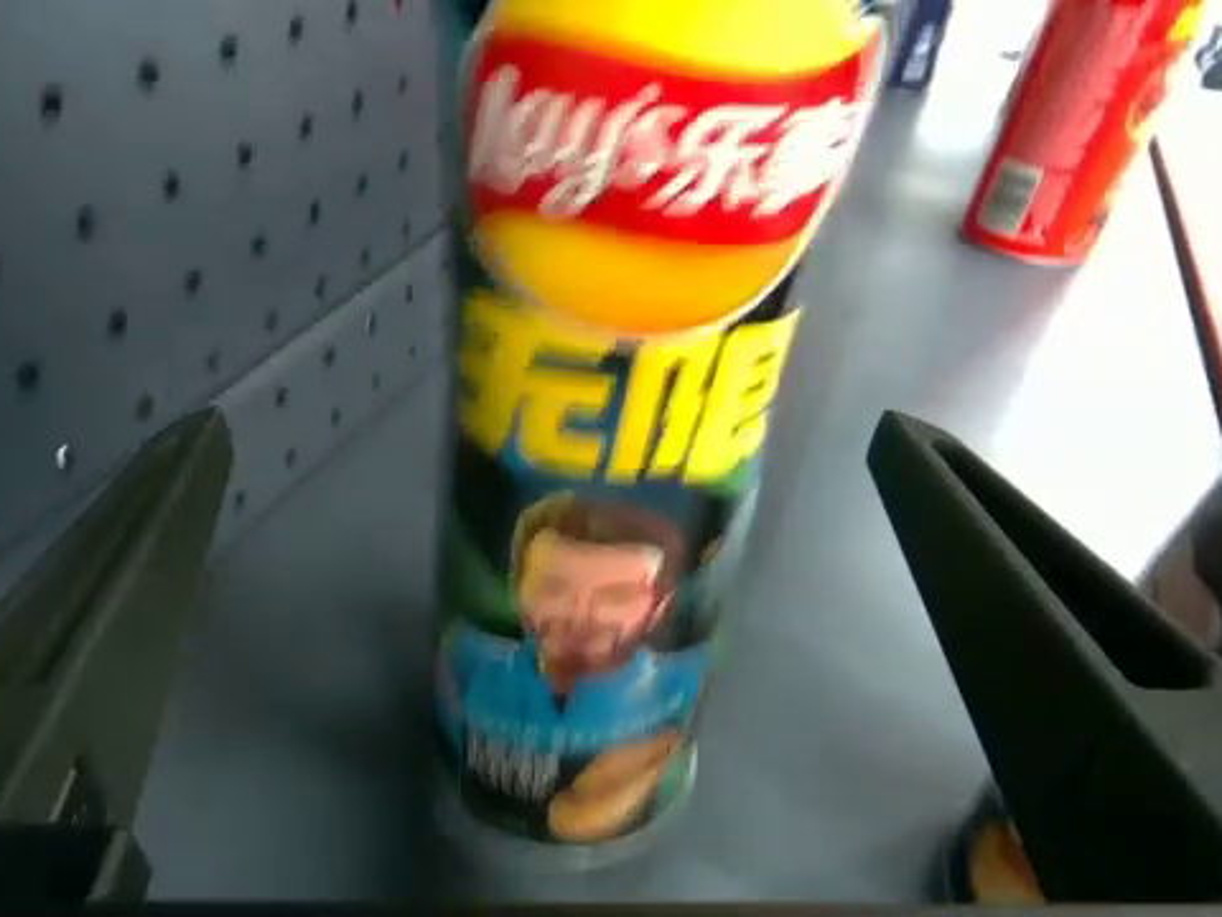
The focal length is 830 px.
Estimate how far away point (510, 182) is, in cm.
10.2
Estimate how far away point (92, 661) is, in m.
0.081
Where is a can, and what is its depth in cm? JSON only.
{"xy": [1095, 72], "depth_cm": 37.6}
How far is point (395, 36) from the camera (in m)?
0.271
